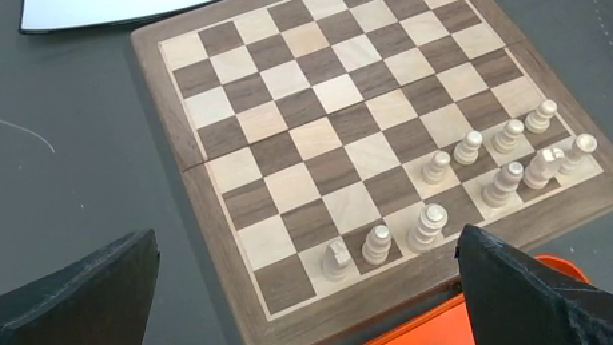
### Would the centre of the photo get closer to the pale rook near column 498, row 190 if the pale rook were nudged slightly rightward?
no

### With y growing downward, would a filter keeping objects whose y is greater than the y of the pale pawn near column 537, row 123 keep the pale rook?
yes

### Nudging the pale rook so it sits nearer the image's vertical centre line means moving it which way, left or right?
left

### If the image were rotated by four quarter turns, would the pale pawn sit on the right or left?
right

